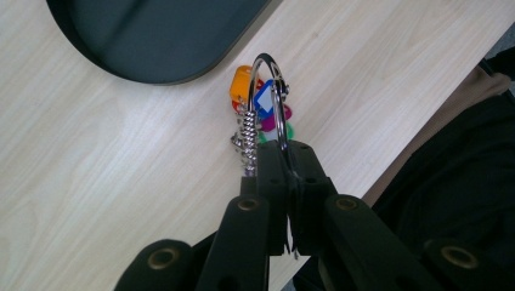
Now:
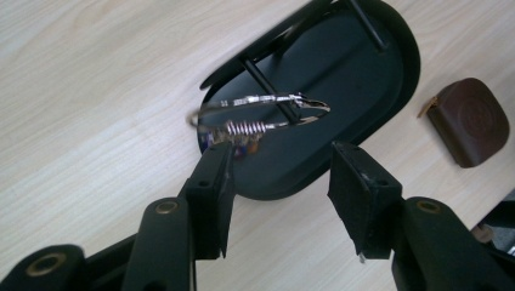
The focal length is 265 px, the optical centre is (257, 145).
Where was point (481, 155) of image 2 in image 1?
out of view
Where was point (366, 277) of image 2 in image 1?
[337, 156]
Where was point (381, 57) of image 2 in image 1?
out of view
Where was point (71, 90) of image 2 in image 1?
out of view
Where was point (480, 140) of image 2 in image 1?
out of view
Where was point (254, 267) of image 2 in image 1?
[195, 170]
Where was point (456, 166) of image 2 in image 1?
out of view
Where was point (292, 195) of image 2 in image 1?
[219, 76]
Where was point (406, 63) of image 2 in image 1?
out of view
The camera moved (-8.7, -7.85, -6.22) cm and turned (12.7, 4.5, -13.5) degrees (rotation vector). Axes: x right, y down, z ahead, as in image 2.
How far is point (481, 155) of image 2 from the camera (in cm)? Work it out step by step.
Match in image 1: out of view, so can't triangulate
Depth by eye ≈ 33.7 cm
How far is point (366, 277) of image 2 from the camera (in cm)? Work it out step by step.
Match in image 1: (337, 156)
Lens distortion: small
With the camera's turn undone = (337, 156) rotated by (-12.7, -4.5, 13.5) degrees = (306, 232)
Shift in x = 306 − 366 = -60 px
Pixels from centre = 306 − 257 = 49 px
Depth = (focal length × move right − pixels from centre × move ahead) / shift = (265 × (-8.7) − 49 × (-6.22)) / (-60) = (-2305.5 − (-304.78)) / (-60) = -2000.72 / (-60) = 33.3 cm
